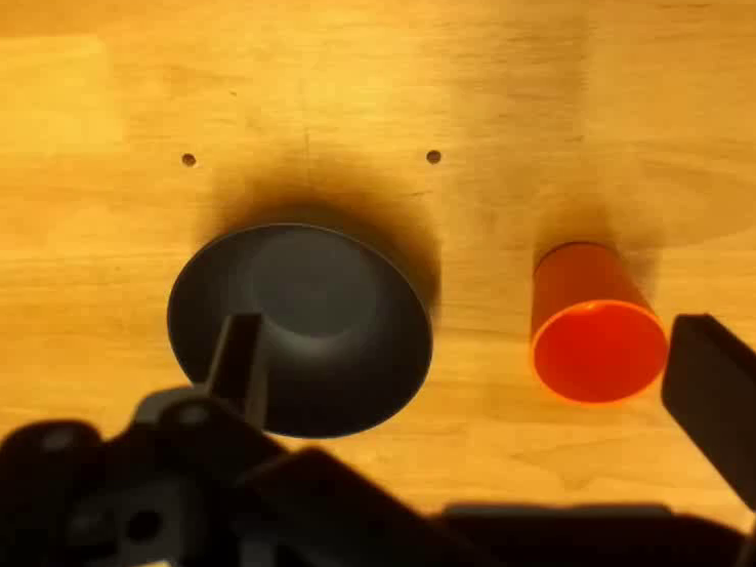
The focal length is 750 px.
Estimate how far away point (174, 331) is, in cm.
49.2
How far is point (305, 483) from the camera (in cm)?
9.1
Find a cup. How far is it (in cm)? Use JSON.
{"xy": [597, 331], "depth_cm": 48.2}
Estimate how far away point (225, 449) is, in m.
0.106
